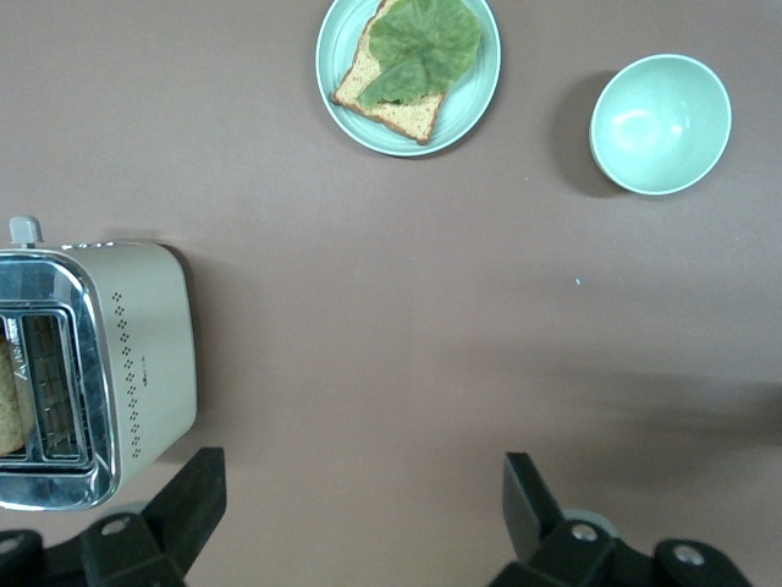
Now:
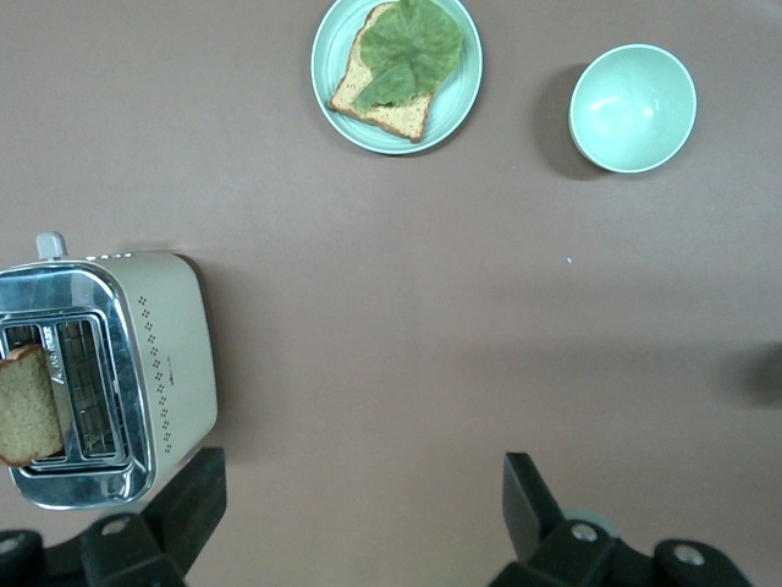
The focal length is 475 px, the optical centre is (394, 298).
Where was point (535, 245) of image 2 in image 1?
[543, 263]
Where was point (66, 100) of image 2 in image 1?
[56, 74]
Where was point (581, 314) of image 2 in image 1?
[585, 340]
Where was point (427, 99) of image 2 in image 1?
[437, 99]
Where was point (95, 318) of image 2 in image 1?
[63, 313]
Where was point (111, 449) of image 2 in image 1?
[75, 451]
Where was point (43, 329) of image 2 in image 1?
[8, 321]
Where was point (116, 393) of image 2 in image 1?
[82, 393]
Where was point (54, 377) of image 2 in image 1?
[17, 372]
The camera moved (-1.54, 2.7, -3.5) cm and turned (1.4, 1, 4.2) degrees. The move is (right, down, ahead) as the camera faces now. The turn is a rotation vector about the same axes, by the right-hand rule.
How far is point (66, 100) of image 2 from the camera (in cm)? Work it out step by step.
Match in image 1: (56, 74)
Lens distortion: small
Corrected for the turn = (56, 74) rotated by (-1.4, -1, -4.2) degrees = (32, 111)
Shift in x = 32 − 66 = -34 px
Pixels from centre = 32 − 394 = -362 px
Depth = (focal length × move right − pixels from centre × move ahead) / shift = (475 × (-1.54) − (-362) × (-3.5)) / (-34) = (-731.5 − 1267) / (-34) = -1998.5 / (-34) = 58.8 cm
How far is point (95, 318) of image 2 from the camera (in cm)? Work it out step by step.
Match in image 1: (63, 313)
Lens distortion: small
Corrected for the turn = (63, 313) rotated by (-1.4, -1, -4.2) degrees = (52, 350)
Shift in x = 52 − 95 = -43 px
Pixels from centre = 52 − 394 = -342 px
Depth = (focal length × move right − pixels from centre × move ahead) / shift = (475 × (-1.54) − (-342) × (-3.5)) / (-43) = (-731.5 − 1197) / (-43) = -1928.5 / (-43) = 44.8 cm
